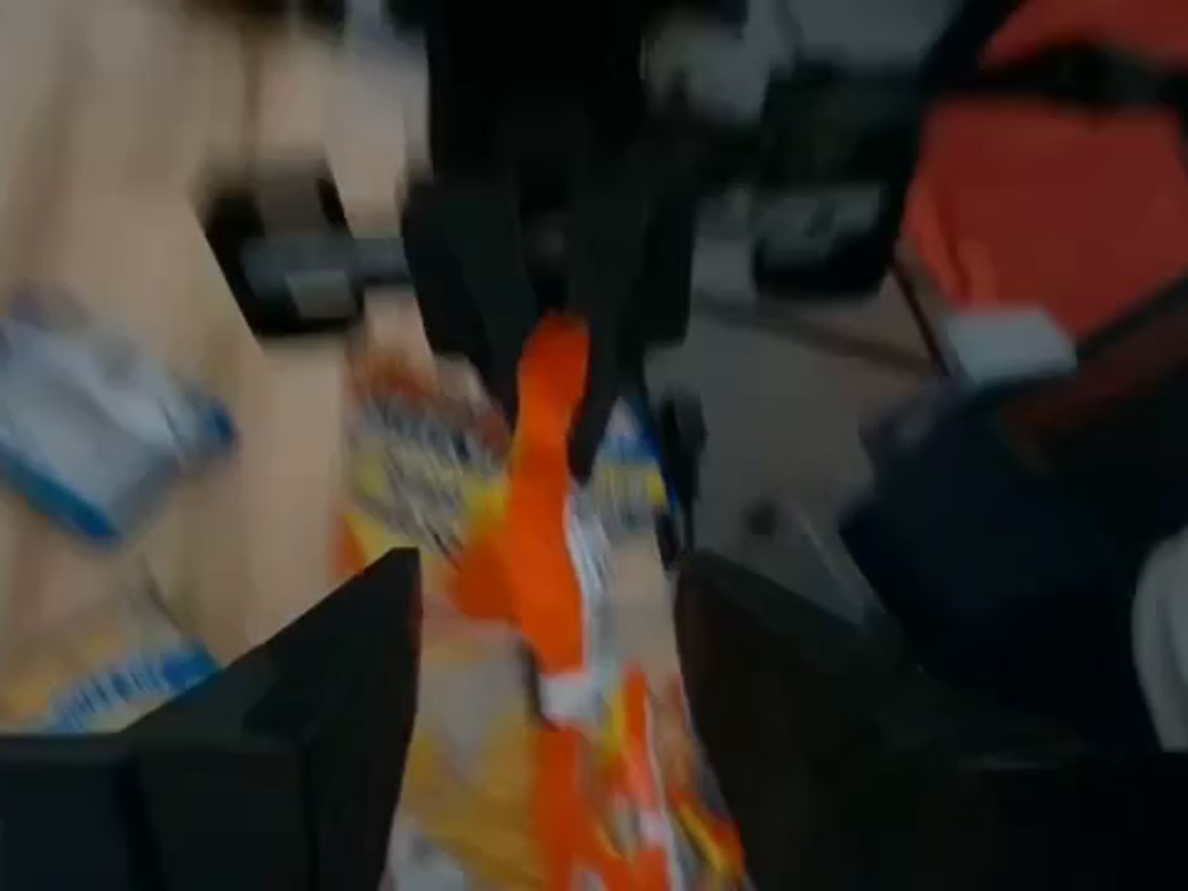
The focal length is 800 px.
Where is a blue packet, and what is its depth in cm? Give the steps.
Pixel: (55, 404)
Edge pixels: (17, 488), (123, 337)
Size in pixels = sqrt((123 - 17)^2 + (488 - 337)^2) = 184 px
Actual size ≈ 11.2 cm
Depth = focal length * actual size / size in pixels = 800 * 11.2 / 184 = 48.7 cm
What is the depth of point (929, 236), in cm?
298.8
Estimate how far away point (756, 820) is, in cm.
8.3
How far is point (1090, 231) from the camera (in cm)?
254.0
